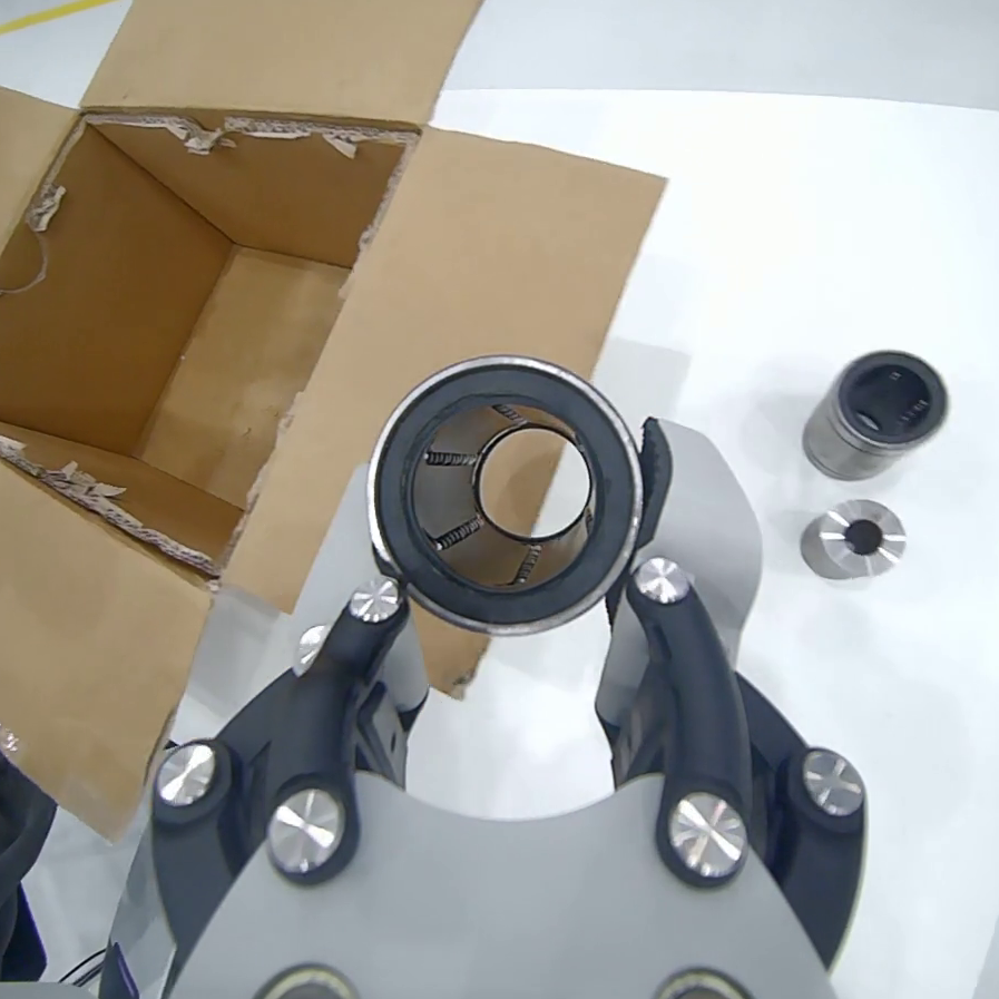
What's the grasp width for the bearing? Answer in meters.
0.051 m
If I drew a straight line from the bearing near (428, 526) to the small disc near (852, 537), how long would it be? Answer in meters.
0.239 m
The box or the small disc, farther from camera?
the box
